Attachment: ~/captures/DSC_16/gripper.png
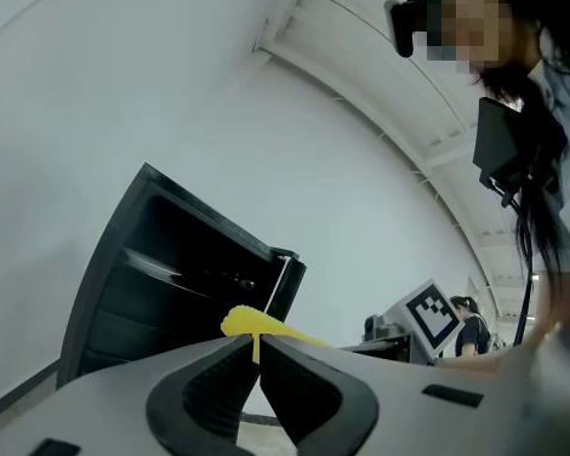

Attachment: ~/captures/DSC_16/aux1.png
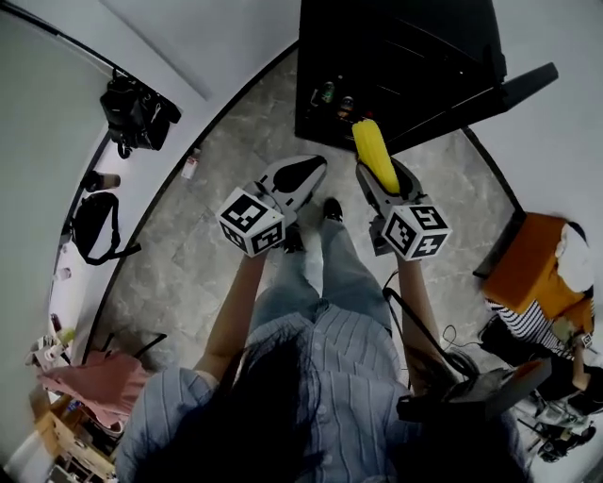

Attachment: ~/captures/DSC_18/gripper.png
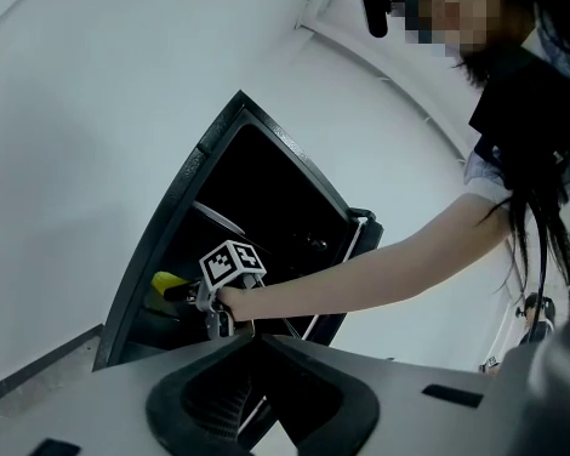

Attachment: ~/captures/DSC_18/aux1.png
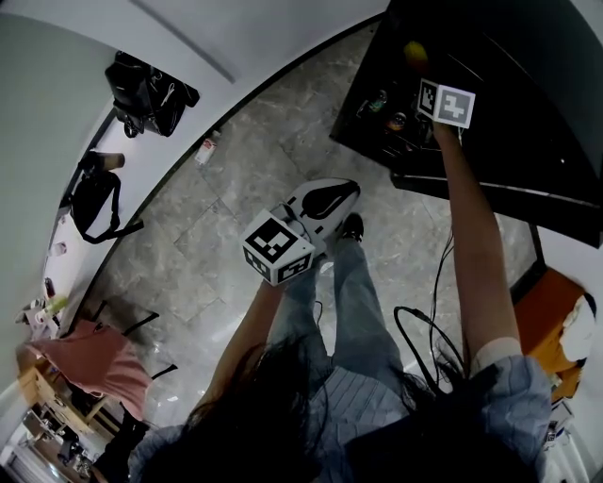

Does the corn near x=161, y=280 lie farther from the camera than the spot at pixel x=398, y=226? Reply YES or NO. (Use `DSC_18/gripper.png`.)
NO.

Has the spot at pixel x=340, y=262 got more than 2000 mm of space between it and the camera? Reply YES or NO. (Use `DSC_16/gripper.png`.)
NO.

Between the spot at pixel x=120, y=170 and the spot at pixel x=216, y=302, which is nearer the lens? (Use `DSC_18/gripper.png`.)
The spot at pixel x=216, y=302.

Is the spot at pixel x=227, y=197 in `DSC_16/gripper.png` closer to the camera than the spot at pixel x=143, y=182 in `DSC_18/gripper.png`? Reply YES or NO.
NO.

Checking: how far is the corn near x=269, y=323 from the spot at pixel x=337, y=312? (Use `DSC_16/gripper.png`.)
Approx. 1204 mm.

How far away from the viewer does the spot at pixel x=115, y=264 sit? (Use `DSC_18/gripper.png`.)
Approx. 506 mm.

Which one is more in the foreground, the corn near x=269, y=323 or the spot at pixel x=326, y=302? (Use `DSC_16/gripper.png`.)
The corn near x=269, y=323.

